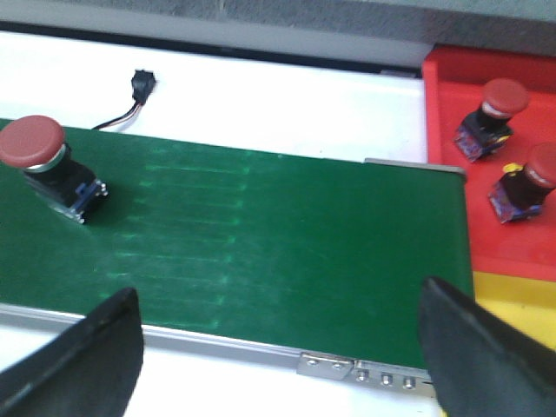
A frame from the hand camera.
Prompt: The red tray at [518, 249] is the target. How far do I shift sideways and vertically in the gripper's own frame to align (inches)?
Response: 8.1 in right; 3.9 in down

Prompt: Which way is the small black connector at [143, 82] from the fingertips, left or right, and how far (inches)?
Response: 5.6 in left

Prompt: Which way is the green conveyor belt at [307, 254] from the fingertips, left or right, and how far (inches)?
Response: 0.8 in right

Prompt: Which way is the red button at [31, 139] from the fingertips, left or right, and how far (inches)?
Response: 5.7 in left

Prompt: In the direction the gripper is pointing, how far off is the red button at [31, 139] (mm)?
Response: 150 mm

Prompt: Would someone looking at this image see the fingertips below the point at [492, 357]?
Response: no

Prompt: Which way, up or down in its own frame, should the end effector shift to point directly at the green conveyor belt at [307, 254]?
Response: down

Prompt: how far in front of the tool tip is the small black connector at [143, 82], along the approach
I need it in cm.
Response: 37.7 cm

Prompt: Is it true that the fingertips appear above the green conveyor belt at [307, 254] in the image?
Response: no

